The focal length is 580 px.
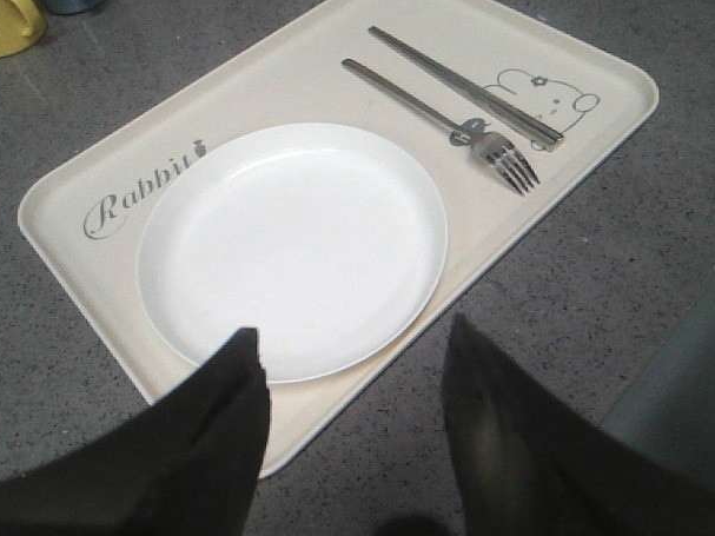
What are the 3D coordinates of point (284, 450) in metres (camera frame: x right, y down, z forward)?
(-0.036, 0.091, 0.294)

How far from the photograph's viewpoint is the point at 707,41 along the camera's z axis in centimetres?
41.8

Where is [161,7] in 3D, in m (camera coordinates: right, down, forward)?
(-0.181, -0.241, 0.527)

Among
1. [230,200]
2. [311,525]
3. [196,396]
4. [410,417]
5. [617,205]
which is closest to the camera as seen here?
[196,396]

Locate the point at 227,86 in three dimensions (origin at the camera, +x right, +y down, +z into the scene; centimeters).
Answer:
(-10.2, -14.3, 45.0)

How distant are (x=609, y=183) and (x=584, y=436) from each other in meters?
0.319

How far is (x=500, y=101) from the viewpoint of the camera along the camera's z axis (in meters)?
0.406

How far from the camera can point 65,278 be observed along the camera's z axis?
14.07 inches

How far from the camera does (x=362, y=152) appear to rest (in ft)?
1.265

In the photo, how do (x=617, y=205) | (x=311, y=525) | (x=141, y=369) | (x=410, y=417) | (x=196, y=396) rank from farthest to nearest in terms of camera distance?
1. (x=617, y=205)
2. (x=141, y=369)
3. (x=410, y=417)
4. (x=311, y=525)
5. (x=196, y=396)

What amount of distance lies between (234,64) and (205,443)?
423 millimetres

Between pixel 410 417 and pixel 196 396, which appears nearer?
pixel 196 396

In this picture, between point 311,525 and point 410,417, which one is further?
point 410,417

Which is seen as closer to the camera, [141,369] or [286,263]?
[141,369]

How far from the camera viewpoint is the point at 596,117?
1.280ft

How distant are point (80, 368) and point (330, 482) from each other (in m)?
0.159

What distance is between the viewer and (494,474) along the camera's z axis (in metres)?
0.093

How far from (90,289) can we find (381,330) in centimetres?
18.3

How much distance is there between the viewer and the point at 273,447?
0.297 meters

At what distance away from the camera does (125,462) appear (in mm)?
72

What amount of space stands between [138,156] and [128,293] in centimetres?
11.7

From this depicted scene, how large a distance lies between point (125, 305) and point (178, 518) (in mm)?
302

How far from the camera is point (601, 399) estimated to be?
293mm
